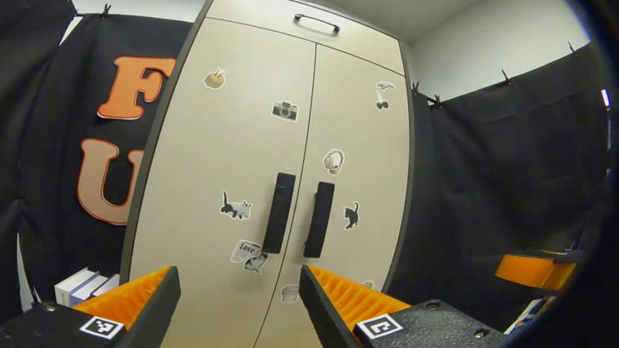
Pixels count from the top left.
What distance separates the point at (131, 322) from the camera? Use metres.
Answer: 0.066
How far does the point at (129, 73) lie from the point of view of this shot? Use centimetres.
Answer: 67.4
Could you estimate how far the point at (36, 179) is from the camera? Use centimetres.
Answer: 45.8
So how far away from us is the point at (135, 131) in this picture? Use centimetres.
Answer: 68.5
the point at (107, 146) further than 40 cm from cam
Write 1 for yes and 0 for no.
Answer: 1
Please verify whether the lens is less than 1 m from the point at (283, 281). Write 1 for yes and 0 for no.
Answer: 1
